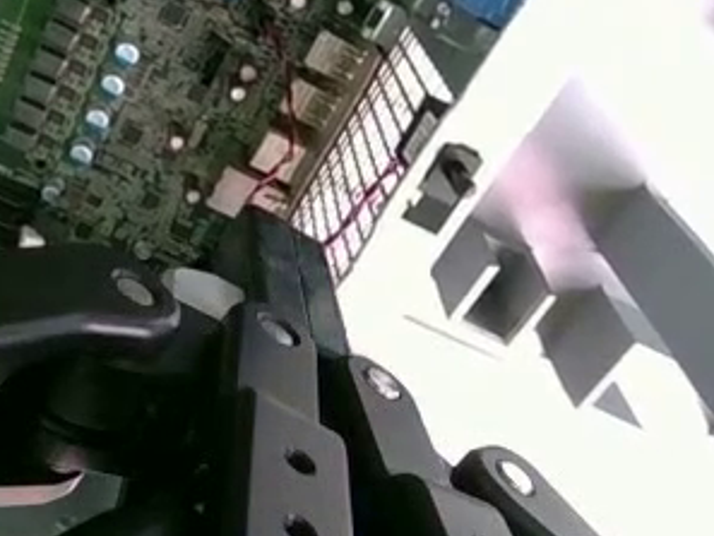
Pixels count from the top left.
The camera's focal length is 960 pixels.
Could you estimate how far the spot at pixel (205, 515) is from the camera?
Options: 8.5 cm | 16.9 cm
8.5 cm
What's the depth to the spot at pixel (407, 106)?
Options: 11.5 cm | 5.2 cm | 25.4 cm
25.4 cm
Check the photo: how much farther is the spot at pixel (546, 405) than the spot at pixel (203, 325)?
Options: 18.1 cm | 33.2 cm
33.2 cm
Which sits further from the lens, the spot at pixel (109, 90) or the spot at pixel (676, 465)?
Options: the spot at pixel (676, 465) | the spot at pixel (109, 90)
the spot at pixel (676, 465)
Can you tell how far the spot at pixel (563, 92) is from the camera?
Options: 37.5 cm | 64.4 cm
37.5 cm
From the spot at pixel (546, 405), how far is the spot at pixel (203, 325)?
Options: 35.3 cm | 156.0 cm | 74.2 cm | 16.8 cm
35.3 cm
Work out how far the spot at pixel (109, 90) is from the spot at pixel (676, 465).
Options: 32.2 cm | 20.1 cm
32.2 cm
